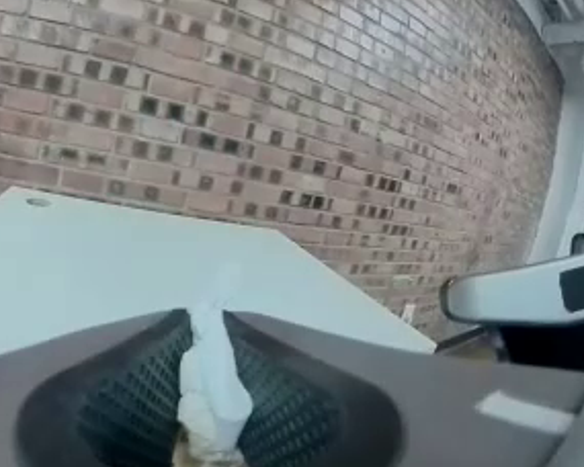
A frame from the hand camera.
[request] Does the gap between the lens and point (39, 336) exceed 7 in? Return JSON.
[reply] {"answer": true}
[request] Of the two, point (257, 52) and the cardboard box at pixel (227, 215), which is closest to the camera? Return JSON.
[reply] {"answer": null}
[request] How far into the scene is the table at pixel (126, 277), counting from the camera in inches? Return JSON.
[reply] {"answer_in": 17.8}
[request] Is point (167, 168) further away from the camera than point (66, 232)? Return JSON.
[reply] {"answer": true}
